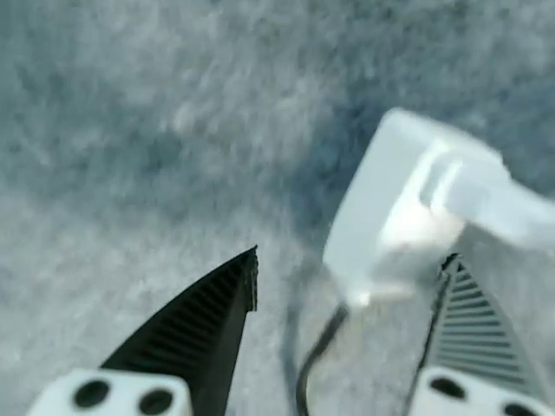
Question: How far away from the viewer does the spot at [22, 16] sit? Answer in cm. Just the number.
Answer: 13.6

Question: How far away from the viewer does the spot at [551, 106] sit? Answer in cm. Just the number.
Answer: 12.8

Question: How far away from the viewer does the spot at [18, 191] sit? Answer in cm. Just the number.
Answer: 15.9

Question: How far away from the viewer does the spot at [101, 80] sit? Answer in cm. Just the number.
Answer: 14.0

